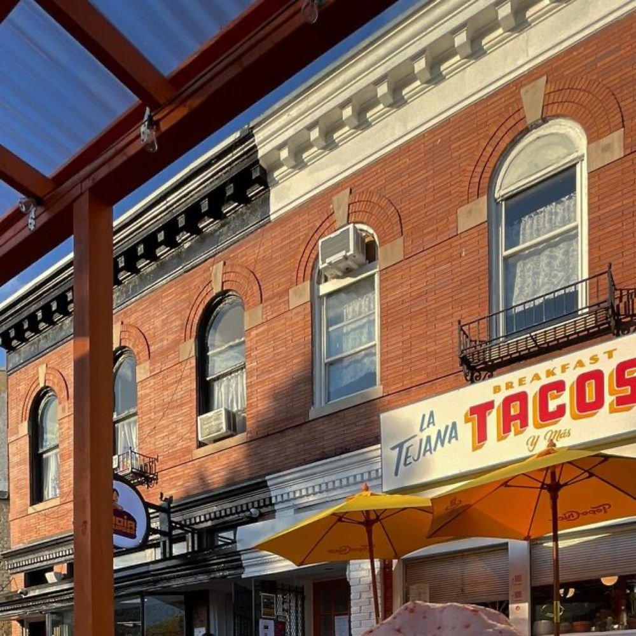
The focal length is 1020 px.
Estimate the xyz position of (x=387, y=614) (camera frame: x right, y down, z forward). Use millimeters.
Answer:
(702, 2989, 10234)

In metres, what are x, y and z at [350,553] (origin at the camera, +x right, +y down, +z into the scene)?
(0.29, 2.11, 9.11)

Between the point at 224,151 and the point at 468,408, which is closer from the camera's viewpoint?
the point at 468,408

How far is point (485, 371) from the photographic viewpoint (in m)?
9.56

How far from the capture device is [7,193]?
534cm

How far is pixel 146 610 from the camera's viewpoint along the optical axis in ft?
42.7

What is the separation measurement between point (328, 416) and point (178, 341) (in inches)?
135

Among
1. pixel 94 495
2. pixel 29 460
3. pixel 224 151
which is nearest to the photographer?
pixel 94 495

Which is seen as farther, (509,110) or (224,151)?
(224,151)

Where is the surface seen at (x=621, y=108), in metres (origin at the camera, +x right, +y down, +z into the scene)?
(2.65, -1.83, 8.88)

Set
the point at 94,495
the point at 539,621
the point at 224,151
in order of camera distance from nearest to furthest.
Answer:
the point at 94,495, the point at 539,621, the point at 224,151

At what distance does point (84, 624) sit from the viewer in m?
4.27

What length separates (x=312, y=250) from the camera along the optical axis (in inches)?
472

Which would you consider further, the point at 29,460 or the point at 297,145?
the point at 29,460

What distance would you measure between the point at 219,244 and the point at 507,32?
16.7 feet

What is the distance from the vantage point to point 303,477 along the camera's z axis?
1146 cm

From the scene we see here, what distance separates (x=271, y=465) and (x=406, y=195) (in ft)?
11.8

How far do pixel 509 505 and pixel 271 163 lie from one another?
6.32 meters

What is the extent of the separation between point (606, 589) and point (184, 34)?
20.7 ft

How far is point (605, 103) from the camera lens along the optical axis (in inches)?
356

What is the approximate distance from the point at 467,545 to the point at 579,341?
228 cm

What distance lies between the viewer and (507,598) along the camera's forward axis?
927 cm

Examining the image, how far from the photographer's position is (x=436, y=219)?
412 inches
